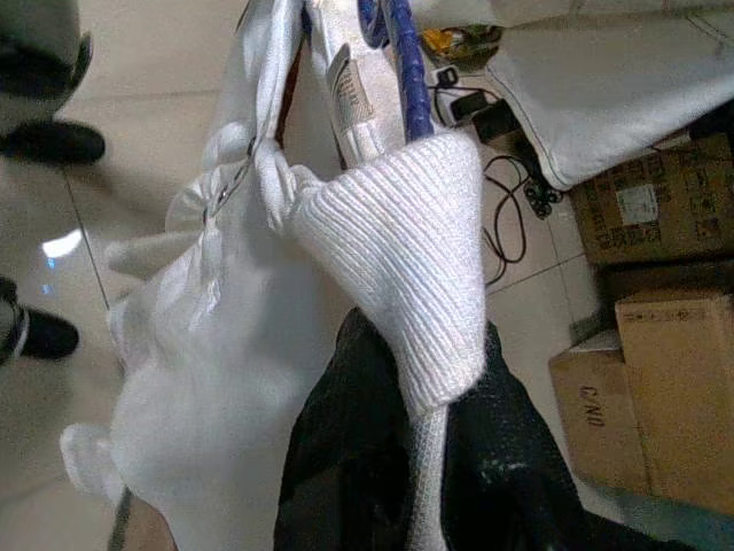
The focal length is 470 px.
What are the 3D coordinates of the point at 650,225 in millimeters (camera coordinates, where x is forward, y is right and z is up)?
(1154, 717, 114)

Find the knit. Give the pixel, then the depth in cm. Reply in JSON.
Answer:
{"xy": [419, 246], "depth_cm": 6.1}

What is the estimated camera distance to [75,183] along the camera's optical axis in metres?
0.73

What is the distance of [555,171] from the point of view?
0.60m

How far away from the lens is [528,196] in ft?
4.01

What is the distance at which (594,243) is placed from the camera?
1.28 meters

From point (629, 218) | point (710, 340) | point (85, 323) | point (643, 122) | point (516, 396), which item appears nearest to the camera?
point (516, 396)

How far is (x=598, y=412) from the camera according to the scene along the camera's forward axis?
1109 millimetres

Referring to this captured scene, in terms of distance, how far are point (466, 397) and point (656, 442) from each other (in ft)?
3.91

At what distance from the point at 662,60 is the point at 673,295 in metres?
0.67

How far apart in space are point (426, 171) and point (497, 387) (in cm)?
3.1

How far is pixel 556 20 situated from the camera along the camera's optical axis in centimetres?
54.0

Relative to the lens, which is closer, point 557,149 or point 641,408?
point 557,149

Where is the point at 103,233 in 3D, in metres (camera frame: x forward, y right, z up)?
(0.750, -0.434, 0.061)

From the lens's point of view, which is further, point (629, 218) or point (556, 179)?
point (629, 218)

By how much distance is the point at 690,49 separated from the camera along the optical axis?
0.47 m

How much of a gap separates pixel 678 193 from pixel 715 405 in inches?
19.32

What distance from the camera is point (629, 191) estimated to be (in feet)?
3.86
